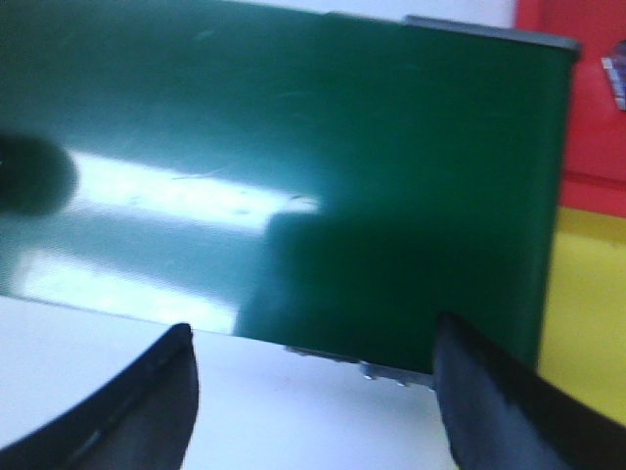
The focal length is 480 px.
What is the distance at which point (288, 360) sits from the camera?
0.913ft

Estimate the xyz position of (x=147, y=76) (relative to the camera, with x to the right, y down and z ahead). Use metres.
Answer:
(-0.071, -0.064, 0.212)

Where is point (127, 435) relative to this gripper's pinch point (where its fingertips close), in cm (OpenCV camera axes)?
(-3.1, 0.1, -4.2)

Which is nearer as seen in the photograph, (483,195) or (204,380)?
(483,195)

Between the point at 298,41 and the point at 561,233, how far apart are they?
183 mm

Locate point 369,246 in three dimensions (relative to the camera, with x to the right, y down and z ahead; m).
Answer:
(0.026, 0.010, 0.211)

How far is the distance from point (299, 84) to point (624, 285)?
0.217m

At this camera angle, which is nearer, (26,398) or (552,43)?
(552,43)

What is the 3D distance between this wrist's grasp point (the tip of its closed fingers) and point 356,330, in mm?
96

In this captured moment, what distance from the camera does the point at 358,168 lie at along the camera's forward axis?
0.695ft

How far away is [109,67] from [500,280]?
7.65 inches

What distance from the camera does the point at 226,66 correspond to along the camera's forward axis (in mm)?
212

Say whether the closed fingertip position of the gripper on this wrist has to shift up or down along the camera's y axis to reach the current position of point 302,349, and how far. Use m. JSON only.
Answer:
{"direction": "down", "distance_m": 0.022}

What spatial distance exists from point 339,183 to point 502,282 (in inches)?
3.26

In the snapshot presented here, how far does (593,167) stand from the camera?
0.279m

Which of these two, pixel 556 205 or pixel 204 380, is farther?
pixel 204 380

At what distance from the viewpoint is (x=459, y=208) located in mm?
211

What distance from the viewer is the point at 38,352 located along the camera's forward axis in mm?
281

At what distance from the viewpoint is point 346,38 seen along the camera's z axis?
8.36 inches

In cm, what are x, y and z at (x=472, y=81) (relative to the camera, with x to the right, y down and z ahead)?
(7.1, -6.2, 21.2)

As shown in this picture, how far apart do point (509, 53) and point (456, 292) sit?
107 mm

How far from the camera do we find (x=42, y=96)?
0.212 meters

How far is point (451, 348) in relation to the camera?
0.100 metres

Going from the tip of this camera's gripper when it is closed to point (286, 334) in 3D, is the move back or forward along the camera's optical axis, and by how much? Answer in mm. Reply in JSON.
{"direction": "forward", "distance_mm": 93}

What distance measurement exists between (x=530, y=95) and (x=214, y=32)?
14.1cm
